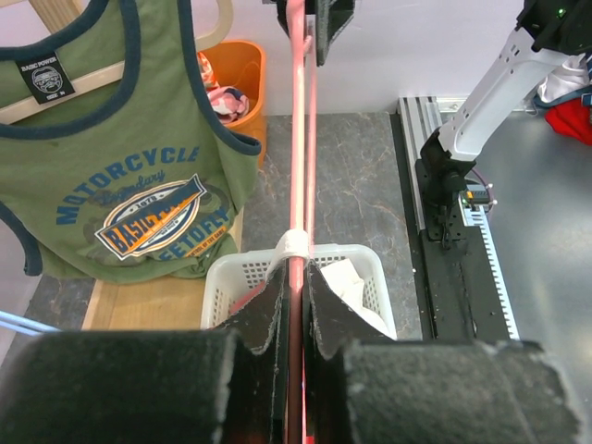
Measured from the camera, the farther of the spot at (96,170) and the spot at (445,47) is the spot at (445,47).
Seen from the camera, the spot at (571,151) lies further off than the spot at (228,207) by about 13.1 cm.
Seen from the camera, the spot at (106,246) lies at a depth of 56.2 cm.
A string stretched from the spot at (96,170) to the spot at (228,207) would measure 22.1 cm.
